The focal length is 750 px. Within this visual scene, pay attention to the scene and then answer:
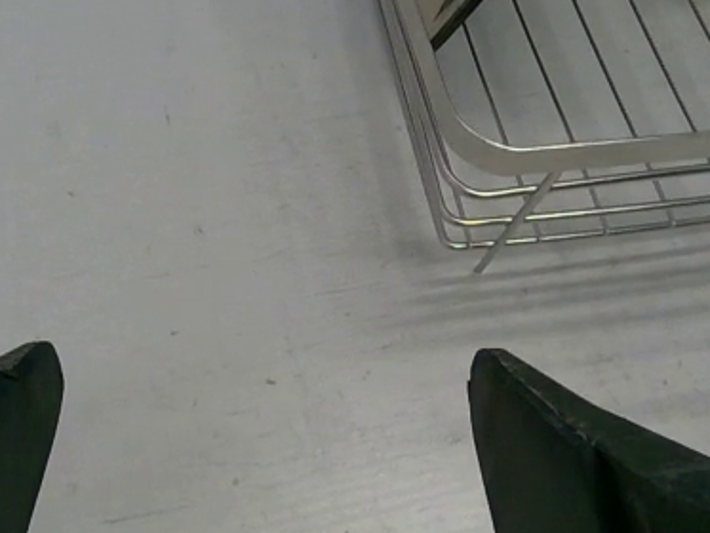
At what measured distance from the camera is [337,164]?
1.192 feet

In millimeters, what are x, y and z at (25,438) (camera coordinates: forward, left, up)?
(128, 59, -31)

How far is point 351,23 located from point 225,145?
0.105m

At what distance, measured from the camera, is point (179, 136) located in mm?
366

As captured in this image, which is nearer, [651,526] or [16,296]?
[651,526]

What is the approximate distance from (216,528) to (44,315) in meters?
0.120

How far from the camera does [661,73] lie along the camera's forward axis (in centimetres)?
40.5

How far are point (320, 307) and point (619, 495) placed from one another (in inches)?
9.72

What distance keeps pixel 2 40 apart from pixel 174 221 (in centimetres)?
15.4

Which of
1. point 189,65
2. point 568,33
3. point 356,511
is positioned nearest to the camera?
point 356,511

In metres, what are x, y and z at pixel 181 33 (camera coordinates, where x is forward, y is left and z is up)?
(0.399, 0.094, 0.126)

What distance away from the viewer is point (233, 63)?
1.281 feet

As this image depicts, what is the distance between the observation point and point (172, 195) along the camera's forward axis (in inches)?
13.75

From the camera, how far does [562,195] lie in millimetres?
364

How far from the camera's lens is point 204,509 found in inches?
11.09

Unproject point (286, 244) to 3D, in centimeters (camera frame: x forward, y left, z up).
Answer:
(34.1, 3.2, 1.0)

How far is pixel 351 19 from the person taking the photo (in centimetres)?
41.1

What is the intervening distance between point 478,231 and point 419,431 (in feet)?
0.330

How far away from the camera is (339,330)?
0.322 meters

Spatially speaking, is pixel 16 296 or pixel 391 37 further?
pixel 391 37

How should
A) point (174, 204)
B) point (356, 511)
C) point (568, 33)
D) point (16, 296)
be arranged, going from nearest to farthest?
point (356, 511) < point (16, 296) < point (174, 204) < point (568, 33)

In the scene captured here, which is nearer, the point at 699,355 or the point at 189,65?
the point at 699,355
